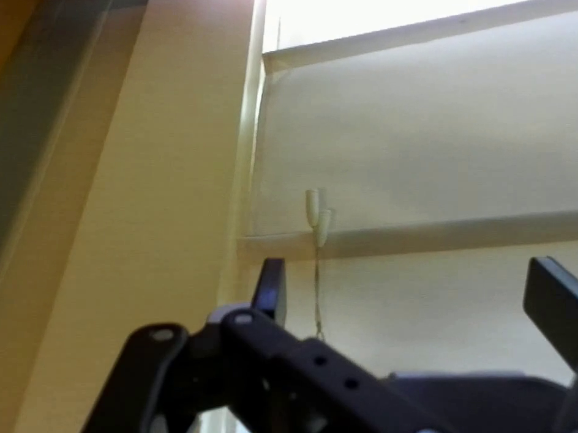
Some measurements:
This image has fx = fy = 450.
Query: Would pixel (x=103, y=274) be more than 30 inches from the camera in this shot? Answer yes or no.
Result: no
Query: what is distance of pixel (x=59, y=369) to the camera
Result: approximately 14.3 inches
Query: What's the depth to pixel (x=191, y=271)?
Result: approximately 14.6 inches
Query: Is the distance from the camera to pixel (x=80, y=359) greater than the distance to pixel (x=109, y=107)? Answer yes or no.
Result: no
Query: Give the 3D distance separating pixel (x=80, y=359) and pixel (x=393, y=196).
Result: approximately 10.8 inches
